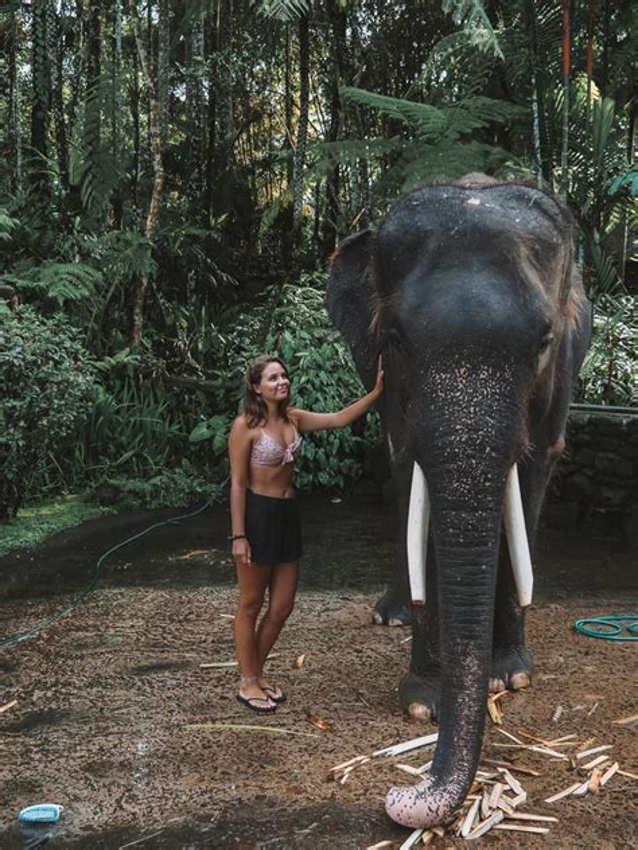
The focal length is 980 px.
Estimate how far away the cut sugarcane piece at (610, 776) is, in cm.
363.3
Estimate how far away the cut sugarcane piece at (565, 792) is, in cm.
348.0
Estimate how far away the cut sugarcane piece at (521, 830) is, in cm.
322.1
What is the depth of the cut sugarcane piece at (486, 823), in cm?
321.5
